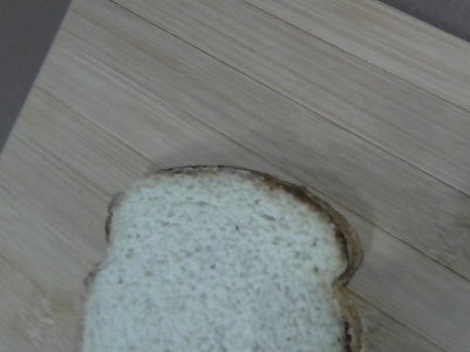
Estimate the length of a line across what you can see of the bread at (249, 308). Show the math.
Actual size ~ 8.6 cm
Edge pixels: (84, 308), (353, 308)
Size in the image = 353 - 84 = 269 px
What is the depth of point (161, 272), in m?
0.17
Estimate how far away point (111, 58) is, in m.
0.21
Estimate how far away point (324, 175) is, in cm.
18.1
